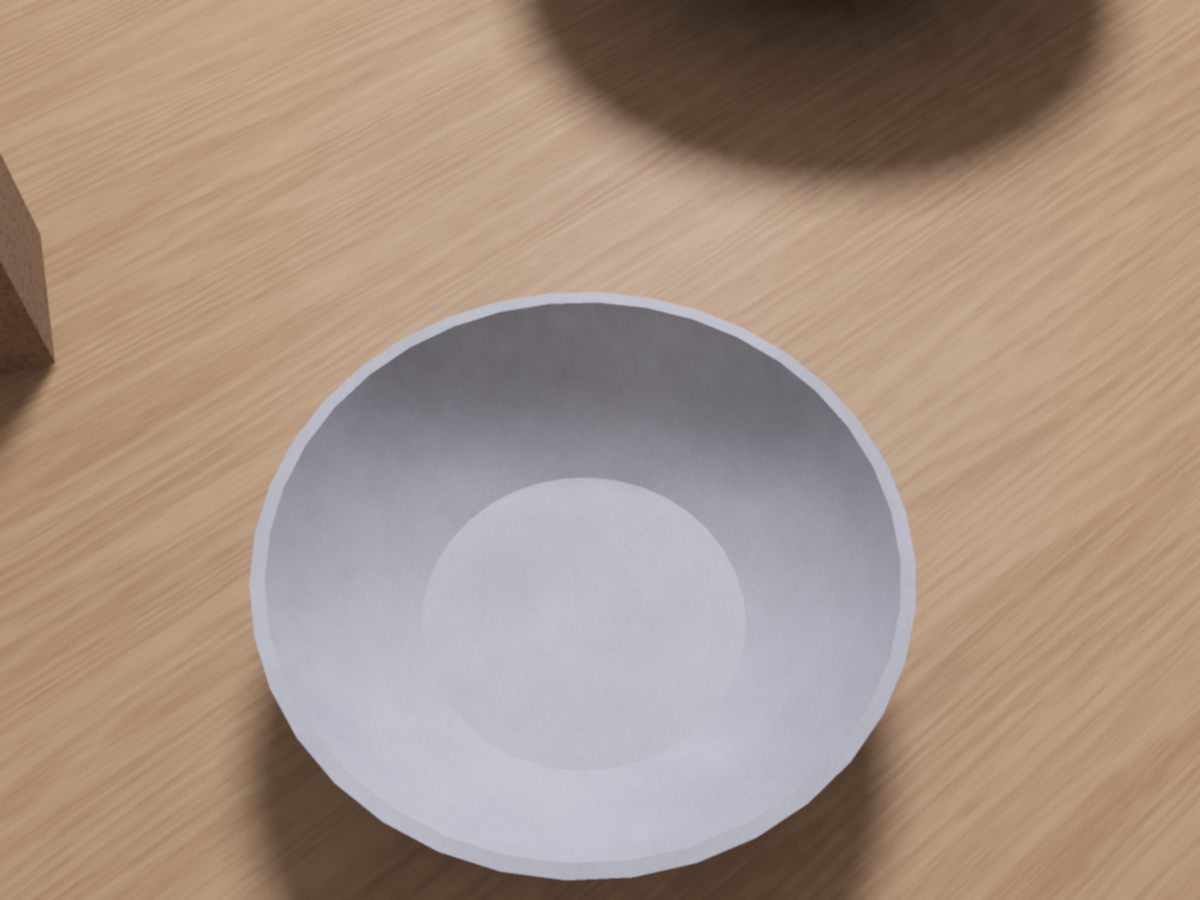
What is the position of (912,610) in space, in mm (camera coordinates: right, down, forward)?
(62, 32, 268)

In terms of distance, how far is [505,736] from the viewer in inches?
11.23

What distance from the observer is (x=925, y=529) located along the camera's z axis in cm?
31.9

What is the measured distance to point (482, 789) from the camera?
271 mm

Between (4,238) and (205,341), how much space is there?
5.3cm

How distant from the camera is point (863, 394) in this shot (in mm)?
340

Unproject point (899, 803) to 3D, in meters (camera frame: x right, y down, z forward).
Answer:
(0.063, 0.074, 0.282)

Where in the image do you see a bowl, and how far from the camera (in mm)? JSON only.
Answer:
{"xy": [582, 586], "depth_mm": 305}

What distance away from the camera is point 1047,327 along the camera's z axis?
35.3cm

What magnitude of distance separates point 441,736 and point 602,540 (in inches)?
2.35

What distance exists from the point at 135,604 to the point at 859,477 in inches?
6.48

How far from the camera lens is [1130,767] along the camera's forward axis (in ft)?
0.94

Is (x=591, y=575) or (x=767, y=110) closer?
(x=591, y=575)

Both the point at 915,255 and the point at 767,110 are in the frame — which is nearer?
the point at 915,255

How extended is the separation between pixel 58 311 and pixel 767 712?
8.30 inches

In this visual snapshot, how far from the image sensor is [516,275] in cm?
36.1

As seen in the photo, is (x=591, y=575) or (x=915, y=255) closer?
(x=591, y=575)

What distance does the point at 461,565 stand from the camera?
0.31 meters
